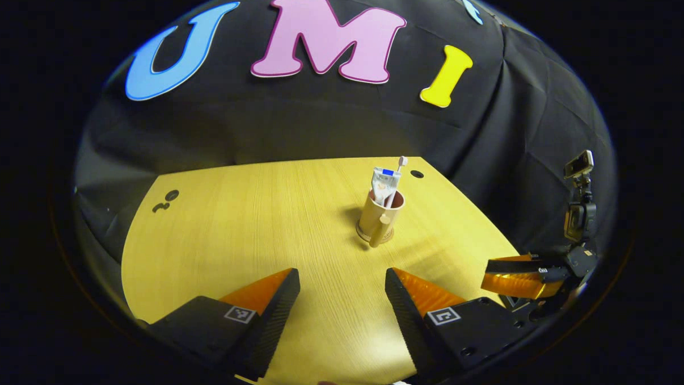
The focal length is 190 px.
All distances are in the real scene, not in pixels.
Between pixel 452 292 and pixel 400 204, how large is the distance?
0.244 meters

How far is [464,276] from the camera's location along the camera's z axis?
29.4 centimetres

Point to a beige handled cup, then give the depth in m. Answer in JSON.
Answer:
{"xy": [379, 215], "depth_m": 0.329}

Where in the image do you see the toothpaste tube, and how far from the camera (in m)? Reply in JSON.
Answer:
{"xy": [384, 179], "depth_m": 0.301}

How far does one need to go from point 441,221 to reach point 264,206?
1.562 ft

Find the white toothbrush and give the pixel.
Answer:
(401, 163)

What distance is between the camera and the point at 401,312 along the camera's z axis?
0.285 ft

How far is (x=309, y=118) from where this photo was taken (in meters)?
0.458

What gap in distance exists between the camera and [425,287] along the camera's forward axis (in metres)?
0.101

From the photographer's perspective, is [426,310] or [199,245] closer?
[426,310]

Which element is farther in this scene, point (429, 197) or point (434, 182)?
point (434, 182)

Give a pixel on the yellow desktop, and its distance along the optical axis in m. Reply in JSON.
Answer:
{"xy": [237, 239], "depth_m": 0.317}

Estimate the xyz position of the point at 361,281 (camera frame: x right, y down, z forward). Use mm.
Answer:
(34, 183, 294)

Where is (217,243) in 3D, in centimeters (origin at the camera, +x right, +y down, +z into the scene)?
(-25.4, 11.9, 29.4)

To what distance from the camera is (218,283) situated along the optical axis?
0.228 m

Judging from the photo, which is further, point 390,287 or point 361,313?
point 361,313

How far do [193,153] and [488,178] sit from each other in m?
1.249

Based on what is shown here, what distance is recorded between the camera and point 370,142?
0.597m

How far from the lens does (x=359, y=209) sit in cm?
45.3

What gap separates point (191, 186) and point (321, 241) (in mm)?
427

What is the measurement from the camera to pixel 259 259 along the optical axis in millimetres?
294
